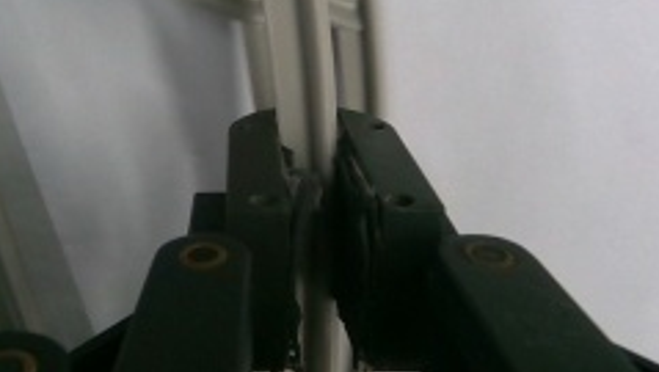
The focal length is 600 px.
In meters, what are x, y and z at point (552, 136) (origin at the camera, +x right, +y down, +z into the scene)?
(0.058, -0.014, 0.168)

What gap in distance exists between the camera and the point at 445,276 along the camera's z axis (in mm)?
73

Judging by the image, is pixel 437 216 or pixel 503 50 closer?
pixel 437 216

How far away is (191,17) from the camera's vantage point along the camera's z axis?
0.411ft

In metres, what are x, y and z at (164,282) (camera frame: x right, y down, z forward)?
(-0.019, 0.011, 0.066)

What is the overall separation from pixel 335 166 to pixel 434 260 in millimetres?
30

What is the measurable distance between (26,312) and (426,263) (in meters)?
0.087

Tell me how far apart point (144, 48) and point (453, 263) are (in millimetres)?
84

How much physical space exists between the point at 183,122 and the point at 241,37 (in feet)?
0.075

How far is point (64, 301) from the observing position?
0.124m

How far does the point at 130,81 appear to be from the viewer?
0.124 meters

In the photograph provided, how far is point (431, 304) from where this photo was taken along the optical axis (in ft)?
0.256

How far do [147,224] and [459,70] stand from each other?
0.085 m

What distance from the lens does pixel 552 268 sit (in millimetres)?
173

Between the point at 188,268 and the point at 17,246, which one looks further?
the point at 17,246

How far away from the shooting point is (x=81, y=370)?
0.062m

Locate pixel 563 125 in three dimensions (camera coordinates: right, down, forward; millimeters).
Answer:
(62, -17, 169)

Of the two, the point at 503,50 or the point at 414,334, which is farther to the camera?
the point at 503,50

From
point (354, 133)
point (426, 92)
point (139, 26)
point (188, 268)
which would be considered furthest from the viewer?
point (426, 92)

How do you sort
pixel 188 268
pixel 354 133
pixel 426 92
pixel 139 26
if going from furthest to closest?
pixel 426 92 > pixel 139 26 > pixel 354 133 > pixel 188 268

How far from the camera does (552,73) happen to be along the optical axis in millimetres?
165

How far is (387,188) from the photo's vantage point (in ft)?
0.273
